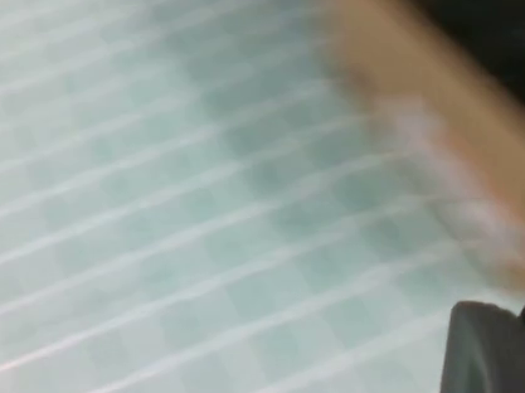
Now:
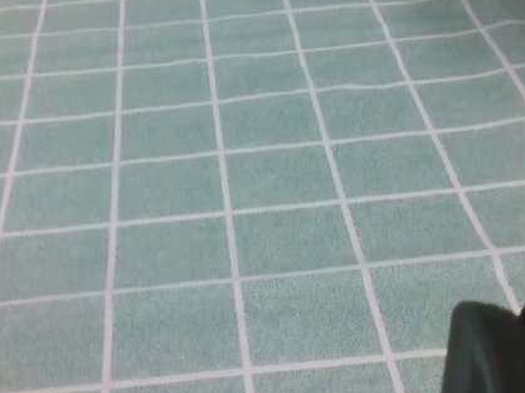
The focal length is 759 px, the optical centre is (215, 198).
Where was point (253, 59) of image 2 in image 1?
[162, 308]
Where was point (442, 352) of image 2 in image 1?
out of view
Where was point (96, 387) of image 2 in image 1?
out of view
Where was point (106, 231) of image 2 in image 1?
out of view
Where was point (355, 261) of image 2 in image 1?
out of view
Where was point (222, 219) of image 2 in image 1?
out of view
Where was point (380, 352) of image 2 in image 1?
out of view
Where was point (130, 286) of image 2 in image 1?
out of view
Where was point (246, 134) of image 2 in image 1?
out of view
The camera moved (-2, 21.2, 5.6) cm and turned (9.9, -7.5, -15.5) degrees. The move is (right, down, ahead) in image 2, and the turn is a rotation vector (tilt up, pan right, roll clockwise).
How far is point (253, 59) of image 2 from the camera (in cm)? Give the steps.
Same point in image 1: (162, 308)
Lens distortion: small
Without the rotation = (162, 308) rotated by (-9.9, 7.5, 15.5) degrees = (214, 439)
Shift in y = 439 - 59 = 380 px
Pixels from centre = 439 - 198 = 241 px
Depth = (focal length · move down - pixels from centre · move ahead) / shift = (759 · 21.2 - 241 · 5.6) / 380 = (16090.8 - 1349.6) / 380 = 14741.2 / 380 = 38.8 cm
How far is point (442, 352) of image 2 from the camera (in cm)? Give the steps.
Same point in image 1: out of view, so can't triangulate
Estimated depth ≈ 24.8 cm
